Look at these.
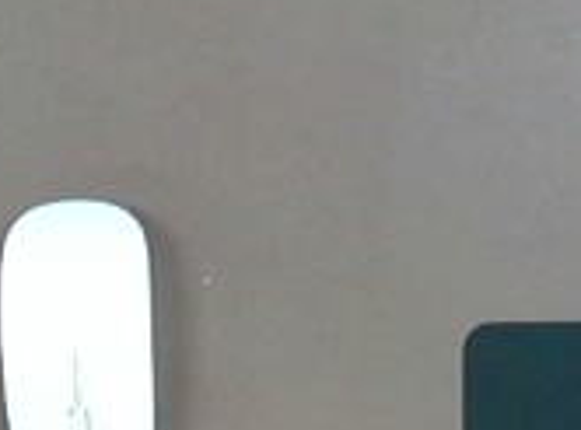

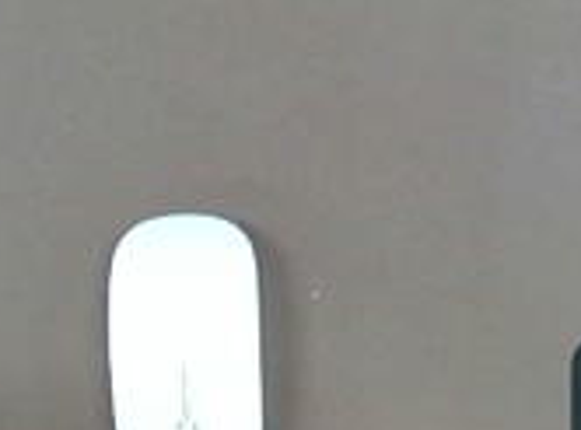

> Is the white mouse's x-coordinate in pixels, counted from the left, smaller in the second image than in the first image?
No
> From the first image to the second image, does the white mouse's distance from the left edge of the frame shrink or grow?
Grow
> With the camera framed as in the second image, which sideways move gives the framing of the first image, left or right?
Right
